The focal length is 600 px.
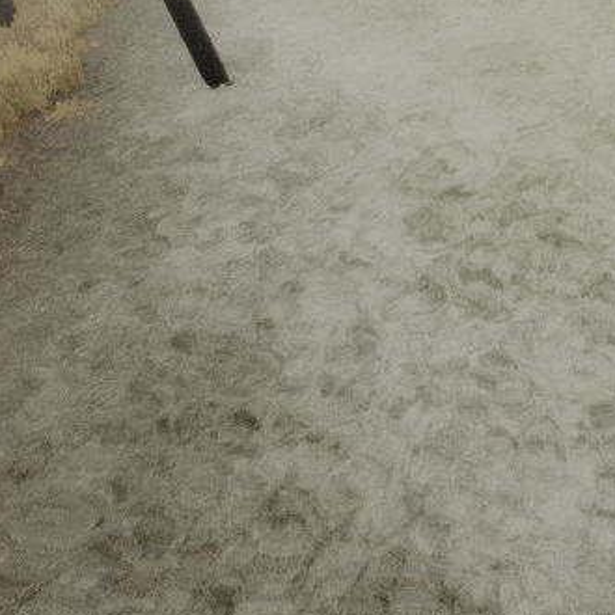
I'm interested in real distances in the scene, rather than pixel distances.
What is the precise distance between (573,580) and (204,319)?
275cm

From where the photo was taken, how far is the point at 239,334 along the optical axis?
4169mm

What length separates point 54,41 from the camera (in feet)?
25.9

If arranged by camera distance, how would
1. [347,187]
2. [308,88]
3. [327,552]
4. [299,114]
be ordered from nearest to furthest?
[327,552] < [347,187] < [299,114] < [308,88]

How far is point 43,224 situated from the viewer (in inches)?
214

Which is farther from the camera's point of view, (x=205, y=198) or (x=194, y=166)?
(x=194, y=166)

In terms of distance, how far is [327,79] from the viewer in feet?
22.5

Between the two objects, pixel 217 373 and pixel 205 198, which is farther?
pixel 205 198

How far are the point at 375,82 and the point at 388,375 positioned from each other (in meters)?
4.20

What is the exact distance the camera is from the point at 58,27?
25.5 ft

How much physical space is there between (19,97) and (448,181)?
196 inches

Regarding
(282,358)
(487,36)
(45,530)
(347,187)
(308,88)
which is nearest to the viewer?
(45,530)

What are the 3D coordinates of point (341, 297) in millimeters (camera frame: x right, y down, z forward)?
(265, -88, 4262)

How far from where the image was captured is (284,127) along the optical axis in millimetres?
6134

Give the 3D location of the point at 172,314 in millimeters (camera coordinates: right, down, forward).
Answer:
(-911, 19, 4414)

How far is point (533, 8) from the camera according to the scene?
7.68 metres

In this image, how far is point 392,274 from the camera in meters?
4.34

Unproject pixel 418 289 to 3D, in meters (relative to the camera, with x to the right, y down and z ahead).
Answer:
(0.80, -0.14, 4.19)

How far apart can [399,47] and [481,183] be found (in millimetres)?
3252

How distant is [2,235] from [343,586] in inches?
162

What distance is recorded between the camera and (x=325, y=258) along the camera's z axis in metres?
4.59

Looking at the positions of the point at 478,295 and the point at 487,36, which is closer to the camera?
the point at 478,295

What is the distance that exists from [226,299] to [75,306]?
3.58ft
